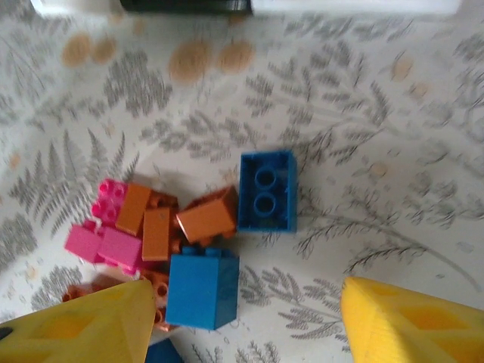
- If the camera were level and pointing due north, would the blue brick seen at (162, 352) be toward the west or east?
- West
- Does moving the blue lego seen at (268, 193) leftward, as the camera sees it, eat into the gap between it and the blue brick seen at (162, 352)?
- Yes
